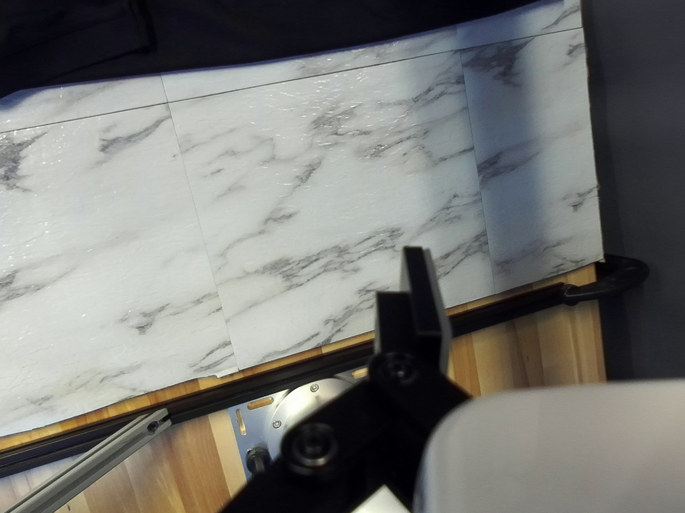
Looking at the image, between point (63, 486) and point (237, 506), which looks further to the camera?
point (63, 486)

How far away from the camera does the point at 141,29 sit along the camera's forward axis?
49.3cm

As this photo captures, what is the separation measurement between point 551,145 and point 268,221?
33.6cm

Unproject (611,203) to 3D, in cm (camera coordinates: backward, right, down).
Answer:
(-67.9, 33.1, -6.4)

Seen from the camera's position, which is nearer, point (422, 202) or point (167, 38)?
point (167, 38)

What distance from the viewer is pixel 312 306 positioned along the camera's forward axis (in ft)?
1.948

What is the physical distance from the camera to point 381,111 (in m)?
0.579

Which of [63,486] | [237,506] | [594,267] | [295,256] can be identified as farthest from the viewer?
[594,267]

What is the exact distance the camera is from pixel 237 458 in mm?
601

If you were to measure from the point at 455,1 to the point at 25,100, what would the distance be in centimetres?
42.0

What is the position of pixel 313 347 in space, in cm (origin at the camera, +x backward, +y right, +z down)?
(-60.2, -3.1, 9.9)

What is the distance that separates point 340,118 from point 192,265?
0.210m

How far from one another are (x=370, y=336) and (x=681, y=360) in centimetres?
38.5

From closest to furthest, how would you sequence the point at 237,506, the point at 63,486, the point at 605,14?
the point at 237,506
the point at 63,486
the point at 605,14

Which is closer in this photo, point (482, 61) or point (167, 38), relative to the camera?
point (167, 38)

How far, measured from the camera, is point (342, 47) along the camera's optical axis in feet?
1.812

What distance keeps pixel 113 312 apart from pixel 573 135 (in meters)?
0.536

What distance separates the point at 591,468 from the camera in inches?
2.67

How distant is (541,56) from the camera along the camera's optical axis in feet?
2.020

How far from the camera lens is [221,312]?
0.569 m

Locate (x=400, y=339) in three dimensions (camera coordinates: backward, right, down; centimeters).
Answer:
(-12.0, 1.3, 1.8)

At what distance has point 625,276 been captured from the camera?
666mm

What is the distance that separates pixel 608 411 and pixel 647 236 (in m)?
0.675
